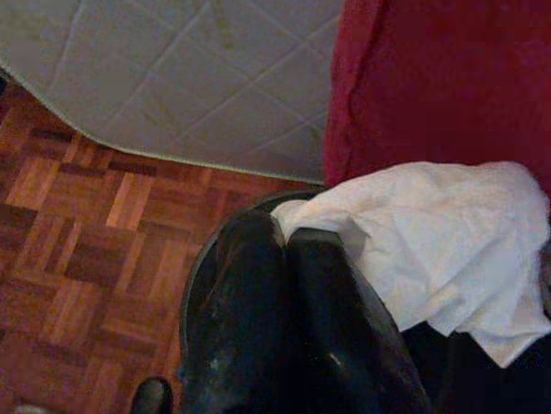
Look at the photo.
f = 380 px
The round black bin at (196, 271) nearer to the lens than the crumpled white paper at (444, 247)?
No
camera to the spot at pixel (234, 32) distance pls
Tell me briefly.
Roughly 405 mm from the viewpoint.
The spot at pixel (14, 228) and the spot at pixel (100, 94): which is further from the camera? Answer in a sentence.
The spot at pixel (14, 228) is the more distant one.
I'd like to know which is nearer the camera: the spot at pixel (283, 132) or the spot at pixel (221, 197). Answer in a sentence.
The spot at pixel (283, 132) is the nearer one.
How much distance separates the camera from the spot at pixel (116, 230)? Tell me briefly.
Roughly 763 mm from the viewpoint.
